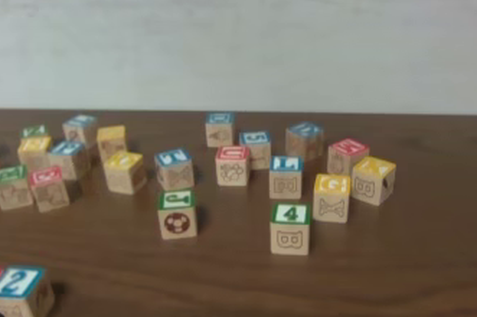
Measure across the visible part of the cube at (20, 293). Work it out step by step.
Real size ≈ 4.0 cm
Endpoints: (0, 278), (48, 313)
Size in pixels = √((48 − 0)² + (313 − 278)²) = 59 px
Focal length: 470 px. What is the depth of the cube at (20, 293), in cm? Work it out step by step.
Distance from the camera = focal length × real size ÷ size in pixels = 470 × 4.0 ÷ 59 = 31.9 cm
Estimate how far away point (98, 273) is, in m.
0.366
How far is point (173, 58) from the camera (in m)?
0.607
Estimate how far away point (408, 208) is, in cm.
42.5
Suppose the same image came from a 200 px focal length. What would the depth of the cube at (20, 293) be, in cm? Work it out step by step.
Distance from the camera = focal length × real size ÷ size in pixels = 200 × 4.0 ÷ 59 = 13.6 cm
